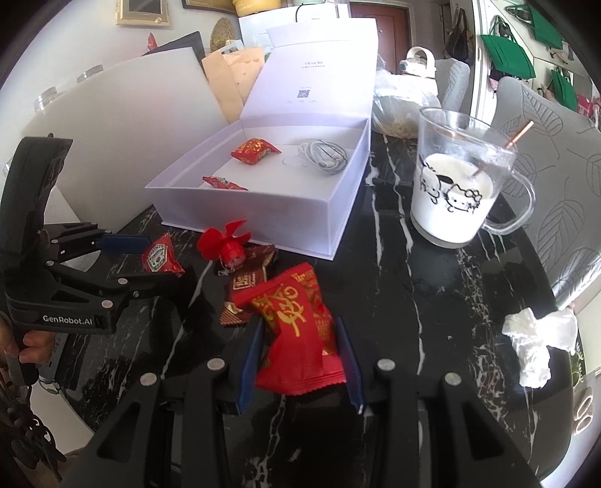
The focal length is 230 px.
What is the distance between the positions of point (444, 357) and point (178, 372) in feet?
0.632

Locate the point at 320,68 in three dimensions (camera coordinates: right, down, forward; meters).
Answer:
(0.038, -0.336, 0.302)

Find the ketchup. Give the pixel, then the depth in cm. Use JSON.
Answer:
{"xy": [160, 257], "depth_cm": 17.6}

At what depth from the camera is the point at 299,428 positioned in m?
0.113

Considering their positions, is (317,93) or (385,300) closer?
(385,300)

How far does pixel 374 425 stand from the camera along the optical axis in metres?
0.108

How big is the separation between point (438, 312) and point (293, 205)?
5.37 inches

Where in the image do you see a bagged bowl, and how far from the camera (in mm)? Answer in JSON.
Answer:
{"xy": [402, 109], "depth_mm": 300}

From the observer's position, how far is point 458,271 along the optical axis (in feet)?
0.551

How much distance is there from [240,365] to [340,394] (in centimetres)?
8.2

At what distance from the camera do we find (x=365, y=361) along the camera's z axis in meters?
0.077

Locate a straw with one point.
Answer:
[520, 134]

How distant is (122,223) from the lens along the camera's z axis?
278 mm

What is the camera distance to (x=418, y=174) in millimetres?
166

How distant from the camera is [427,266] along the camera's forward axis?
176 mm

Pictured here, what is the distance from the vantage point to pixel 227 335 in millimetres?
160

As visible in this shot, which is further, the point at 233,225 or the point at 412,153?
the point at 412,153

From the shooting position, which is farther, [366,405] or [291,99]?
[291,99]

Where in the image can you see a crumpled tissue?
(537, 342)

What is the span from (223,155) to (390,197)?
264mm

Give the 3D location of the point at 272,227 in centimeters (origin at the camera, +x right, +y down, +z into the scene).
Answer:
(-2.3, -2.7, 19.2)
